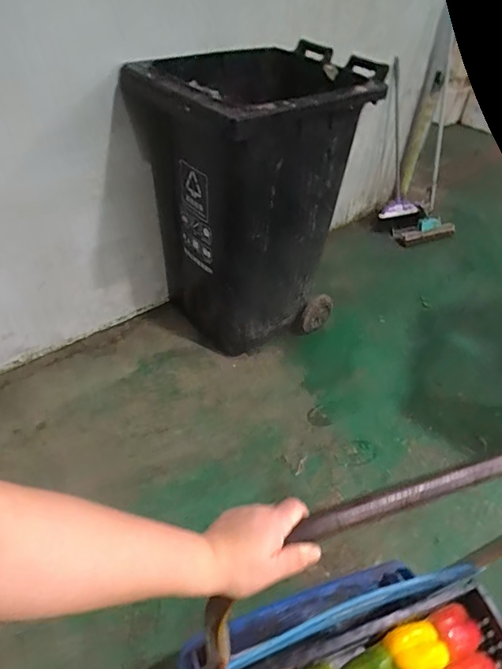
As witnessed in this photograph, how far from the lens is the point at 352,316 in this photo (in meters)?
2.165

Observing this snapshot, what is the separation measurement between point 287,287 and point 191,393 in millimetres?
580

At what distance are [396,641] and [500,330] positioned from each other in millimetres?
1676

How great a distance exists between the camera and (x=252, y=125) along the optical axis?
1150 millimetres

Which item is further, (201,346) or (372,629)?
(201,346)

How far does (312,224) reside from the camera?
1.687 metres

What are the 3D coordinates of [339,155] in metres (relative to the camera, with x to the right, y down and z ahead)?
(0.299, -0.604, 1.509)

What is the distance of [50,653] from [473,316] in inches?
83.74

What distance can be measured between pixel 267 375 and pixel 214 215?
2.268 ft

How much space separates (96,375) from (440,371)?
4.859 feet

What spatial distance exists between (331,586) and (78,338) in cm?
154.1

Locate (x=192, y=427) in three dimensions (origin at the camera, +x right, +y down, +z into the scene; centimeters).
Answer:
(-22.0, 34.9, 167.5)

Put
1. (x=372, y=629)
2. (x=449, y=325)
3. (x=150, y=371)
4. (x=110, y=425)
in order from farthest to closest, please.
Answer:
(x=449, y=325) > (x=150, y=371) > (x=110, y=425) > (x=372, y=629)

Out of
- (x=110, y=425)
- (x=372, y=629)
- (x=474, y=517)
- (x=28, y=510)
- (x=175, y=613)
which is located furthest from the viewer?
(x=110, y=425)

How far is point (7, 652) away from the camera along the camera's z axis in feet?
3.656

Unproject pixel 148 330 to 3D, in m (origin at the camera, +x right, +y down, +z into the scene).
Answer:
(-0.484, -0.017, 2.124)

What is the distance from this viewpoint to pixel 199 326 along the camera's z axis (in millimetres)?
2056

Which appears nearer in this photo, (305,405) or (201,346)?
(305,405)

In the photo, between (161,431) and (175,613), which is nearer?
(175,613)

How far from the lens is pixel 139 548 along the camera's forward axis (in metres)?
0.368

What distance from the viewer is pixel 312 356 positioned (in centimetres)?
198.0

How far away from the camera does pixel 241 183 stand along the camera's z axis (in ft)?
4.467

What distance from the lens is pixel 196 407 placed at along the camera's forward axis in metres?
1.751
